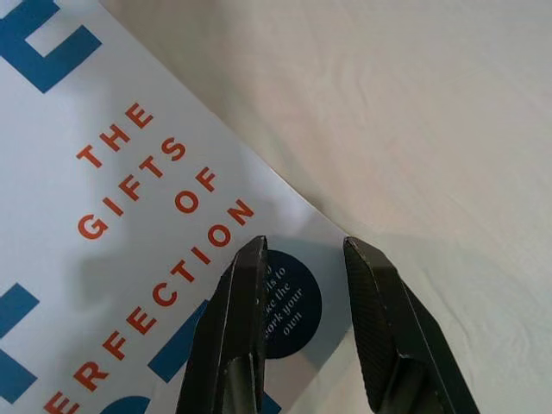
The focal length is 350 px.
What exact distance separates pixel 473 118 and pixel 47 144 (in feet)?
0.468

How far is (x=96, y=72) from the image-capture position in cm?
10.9

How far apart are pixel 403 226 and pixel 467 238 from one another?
0.023 m

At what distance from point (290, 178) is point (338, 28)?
5.5 centimetres

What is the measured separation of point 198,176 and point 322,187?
41 mm

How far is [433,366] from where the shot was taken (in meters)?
0.064

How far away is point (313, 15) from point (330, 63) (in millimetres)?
17

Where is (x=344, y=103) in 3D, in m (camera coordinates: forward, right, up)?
(0.121, 0.023, 0.034)

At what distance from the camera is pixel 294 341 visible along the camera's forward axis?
0.102m

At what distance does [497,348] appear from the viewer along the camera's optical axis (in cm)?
11.4

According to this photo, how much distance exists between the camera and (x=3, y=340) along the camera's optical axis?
9.5 centimetres

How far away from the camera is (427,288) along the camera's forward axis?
4.53 inches

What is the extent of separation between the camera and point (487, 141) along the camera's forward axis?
0.413 feet

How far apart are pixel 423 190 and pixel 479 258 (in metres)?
0.030

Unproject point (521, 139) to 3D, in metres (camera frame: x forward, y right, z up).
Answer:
(0.128, 0.090, 0.023)

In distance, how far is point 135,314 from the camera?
0.100 m

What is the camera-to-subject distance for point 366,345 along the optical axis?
0.081 m

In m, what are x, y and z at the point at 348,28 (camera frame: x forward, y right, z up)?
(0.122, 0.025, 0.060)
